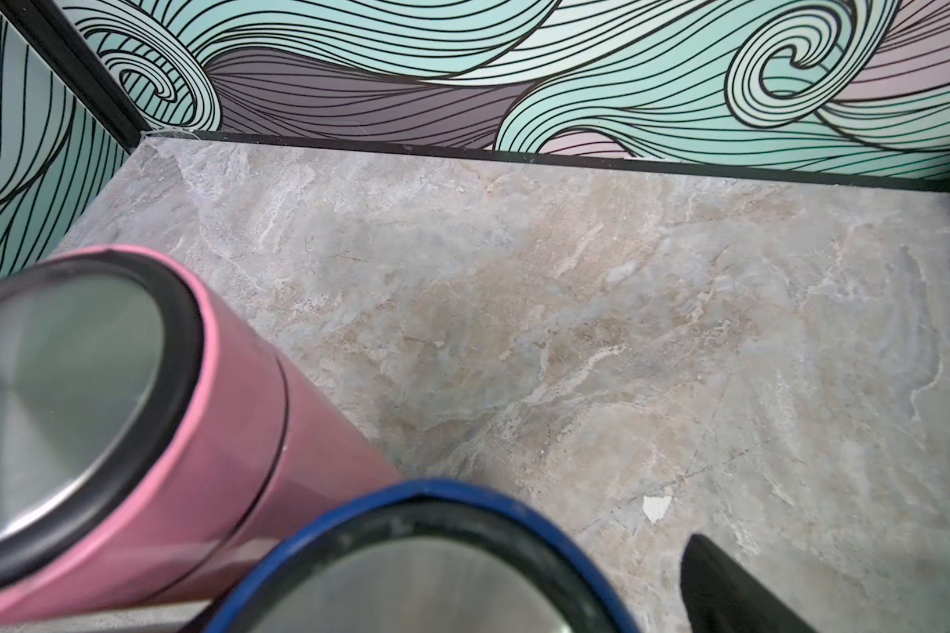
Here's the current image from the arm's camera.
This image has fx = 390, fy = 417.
What planar move lines the claw up with the pink thermos @ 231,441, no forward motion (mm)? Answer in a sentence. -> Depth aside, aligning with the pink thermos @ 231,441 needs a move of 50 mm left and 36 mm up.
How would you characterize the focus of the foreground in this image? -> Slightly blurred
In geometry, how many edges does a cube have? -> Twelve
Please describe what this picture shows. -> The picture shows a pink cylindrical container and a blue-rimmed one, both with metallic tops, in the foreground above a grey-beige marbled surface bordered by panels with a teal and mauve wave pattern.
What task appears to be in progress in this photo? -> Possibly handling or positioning cylindrical containers
